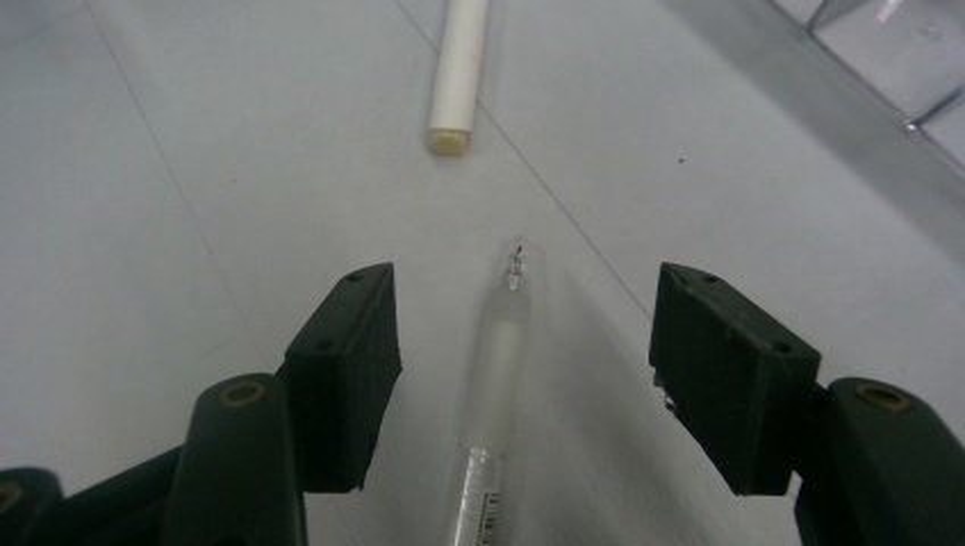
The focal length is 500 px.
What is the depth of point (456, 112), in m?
0.140
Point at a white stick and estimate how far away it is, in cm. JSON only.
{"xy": [463, 69], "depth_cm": 14.5}
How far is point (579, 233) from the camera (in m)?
0.138
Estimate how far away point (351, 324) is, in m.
0.075
